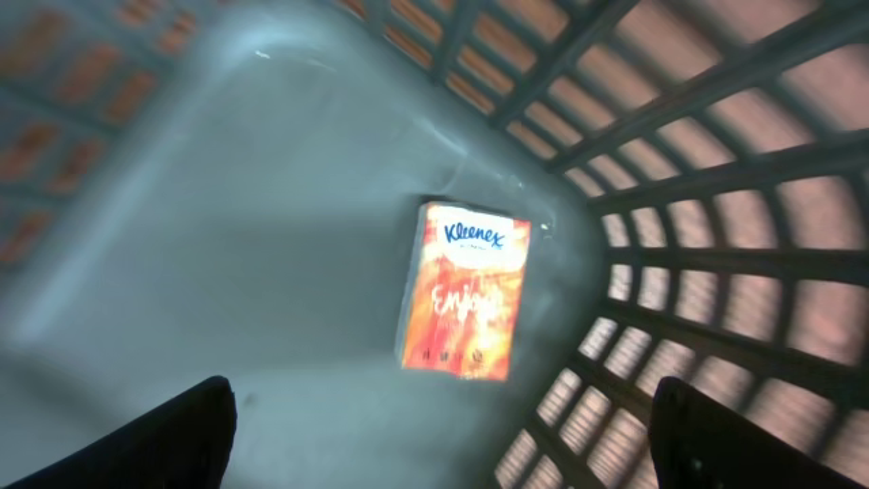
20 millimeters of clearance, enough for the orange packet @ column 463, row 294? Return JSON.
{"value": false}
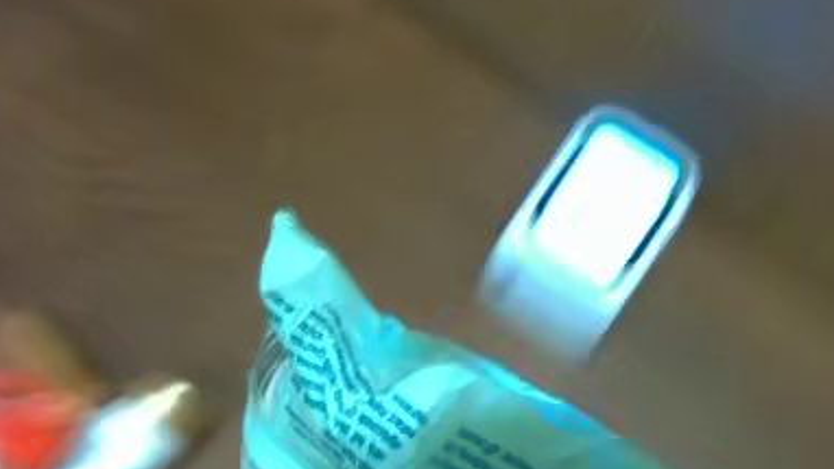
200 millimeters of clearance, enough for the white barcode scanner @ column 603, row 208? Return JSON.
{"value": true}
